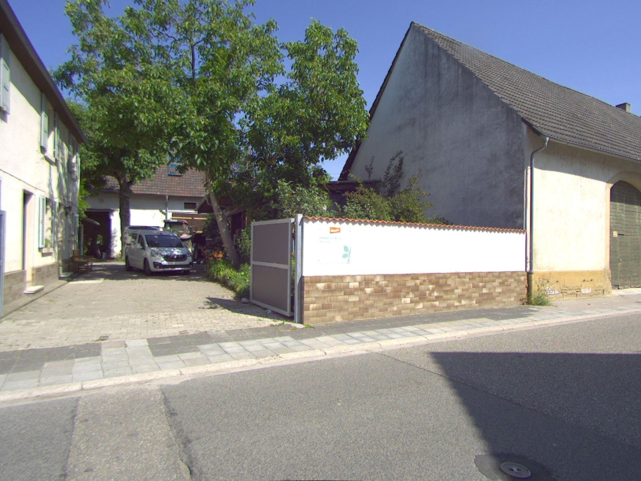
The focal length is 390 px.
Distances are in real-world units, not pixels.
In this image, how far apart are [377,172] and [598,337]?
1127 centimetres

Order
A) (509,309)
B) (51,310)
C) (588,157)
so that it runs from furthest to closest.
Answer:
(588,157) > (509,309) > (51,310)

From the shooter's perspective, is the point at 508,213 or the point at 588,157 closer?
the point at 508,213

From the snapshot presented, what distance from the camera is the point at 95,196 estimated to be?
29760 mm

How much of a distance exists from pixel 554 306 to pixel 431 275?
3.70 meters

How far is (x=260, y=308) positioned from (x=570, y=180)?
1010cm

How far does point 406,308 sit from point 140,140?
9.78 meters

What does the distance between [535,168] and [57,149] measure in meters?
15.3

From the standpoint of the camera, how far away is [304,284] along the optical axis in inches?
285

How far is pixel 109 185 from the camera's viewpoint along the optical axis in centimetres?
2965

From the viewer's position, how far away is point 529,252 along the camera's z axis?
35.8 ft

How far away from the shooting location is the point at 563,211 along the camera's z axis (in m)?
11.8

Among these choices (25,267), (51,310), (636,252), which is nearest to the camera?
(51,310)

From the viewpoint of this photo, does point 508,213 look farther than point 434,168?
No

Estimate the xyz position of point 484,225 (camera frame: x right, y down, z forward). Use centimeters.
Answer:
(491, -44, 1181)

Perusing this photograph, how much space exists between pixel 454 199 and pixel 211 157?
26.7 feet

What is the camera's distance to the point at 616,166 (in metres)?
13.5

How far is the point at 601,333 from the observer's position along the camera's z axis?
7008 mm

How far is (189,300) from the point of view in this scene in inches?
357

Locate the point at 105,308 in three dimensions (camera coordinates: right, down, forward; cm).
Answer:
(-426, 130, 782)

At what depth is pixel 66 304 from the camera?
832cm

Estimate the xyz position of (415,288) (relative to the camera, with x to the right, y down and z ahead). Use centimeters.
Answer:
(209, 101, 869)

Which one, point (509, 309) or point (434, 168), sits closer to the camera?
point (509, 309)
